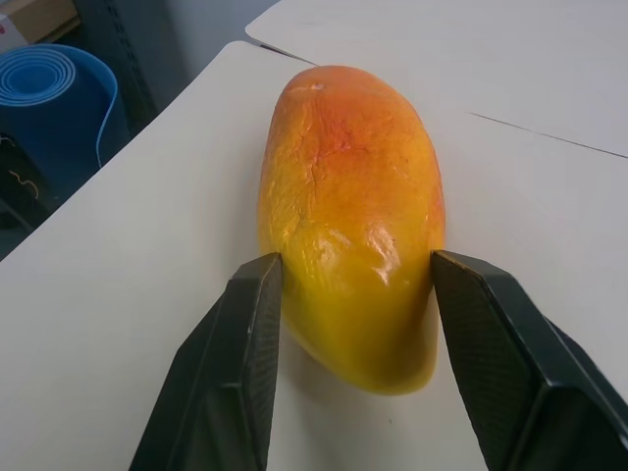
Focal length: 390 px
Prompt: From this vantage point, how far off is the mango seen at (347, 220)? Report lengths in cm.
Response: It's 9.0 centimetres away.

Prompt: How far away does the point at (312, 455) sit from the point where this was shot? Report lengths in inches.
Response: Depth: 4.0 inches.

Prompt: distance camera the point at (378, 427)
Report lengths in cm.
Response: Roughly 10.3 centimetres from the viewpoint.

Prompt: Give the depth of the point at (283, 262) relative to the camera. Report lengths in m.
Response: Roughly 0.095 metres from the viewpoint.

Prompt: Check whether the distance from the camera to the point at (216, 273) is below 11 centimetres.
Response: no

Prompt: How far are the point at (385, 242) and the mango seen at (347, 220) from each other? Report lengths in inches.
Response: Estimated: 0.4 inches.

